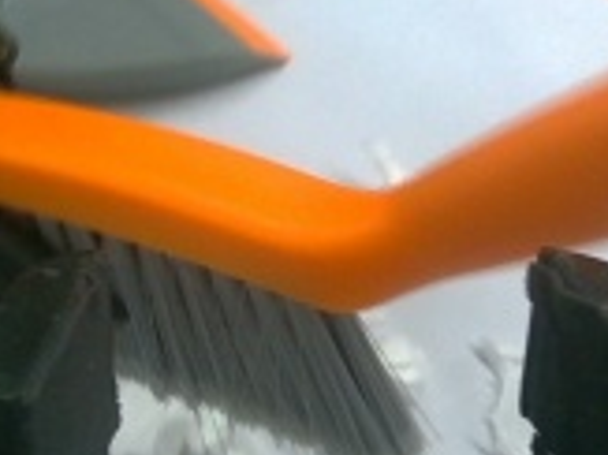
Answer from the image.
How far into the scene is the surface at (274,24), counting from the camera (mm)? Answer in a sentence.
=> The surface at (274,24) has a depth from the camera of 439 mm.
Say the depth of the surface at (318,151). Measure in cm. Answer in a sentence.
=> Relative to the camera, the surface at (318,151) sits at a depth of 36.9 cm.
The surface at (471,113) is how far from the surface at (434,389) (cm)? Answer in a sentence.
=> Between the surface at (434,389) and the surface at (471,113), the distance is 15.5 cm.
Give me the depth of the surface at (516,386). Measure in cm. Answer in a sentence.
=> The surface at (516,386) sits 27.7 cm from the camera.
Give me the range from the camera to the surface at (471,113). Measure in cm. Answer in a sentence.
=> The camera sees the surface at (471,113) at a depth of 38.6 cm.
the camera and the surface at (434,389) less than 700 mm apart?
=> Yes.
